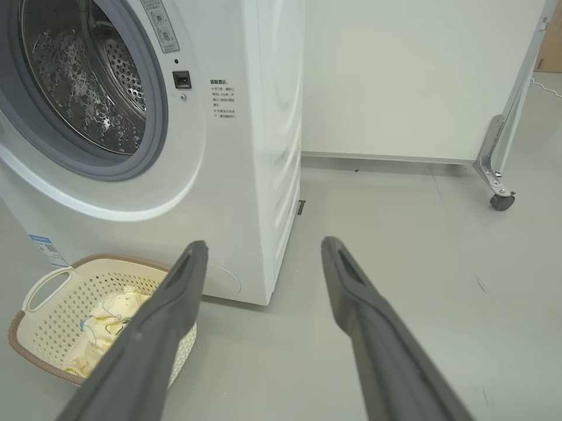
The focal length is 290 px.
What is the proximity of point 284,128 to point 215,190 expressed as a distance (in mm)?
195

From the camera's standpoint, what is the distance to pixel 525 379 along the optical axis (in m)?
0.504

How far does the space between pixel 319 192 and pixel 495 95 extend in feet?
1.912

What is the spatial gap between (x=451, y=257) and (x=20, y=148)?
957mm

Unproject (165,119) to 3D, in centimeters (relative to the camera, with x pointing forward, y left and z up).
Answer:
(40.5, 16.2, 12.8)

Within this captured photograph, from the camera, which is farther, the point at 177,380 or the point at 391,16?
the point at 391,16

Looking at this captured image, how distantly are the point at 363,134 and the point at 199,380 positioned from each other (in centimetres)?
86.0

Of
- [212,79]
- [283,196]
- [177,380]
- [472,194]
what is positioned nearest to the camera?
[212,79]

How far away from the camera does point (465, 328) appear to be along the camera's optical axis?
58.6 centimetres

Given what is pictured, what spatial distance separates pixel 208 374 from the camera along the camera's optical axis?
521 millimetres

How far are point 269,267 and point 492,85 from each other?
2.743 feet

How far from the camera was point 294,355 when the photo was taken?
0.547 meters

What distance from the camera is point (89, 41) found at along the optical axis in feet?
1.926

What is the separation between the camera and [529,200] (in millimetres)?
917

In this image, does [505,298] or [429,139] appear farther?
[429,139]

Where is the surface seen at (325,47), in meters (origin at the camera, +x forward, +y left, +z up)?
(0.862, -0.132, 0.481)

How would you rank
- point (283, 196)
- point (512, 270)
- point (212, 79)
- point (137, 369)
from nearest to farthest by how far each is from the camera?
point (137, 369) < point (212, 79) < point (283, 196) < point (512, 270)

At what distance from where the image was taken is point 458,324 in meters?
0.594

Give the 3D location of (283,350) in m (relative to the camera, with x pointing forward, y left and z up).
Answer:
(0.555, -0.005, -0.267)

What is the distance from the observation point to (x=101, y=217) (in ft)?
1.777

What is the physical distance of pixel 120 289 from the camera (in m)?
0.617

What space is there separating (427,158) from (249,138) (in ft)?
2.770
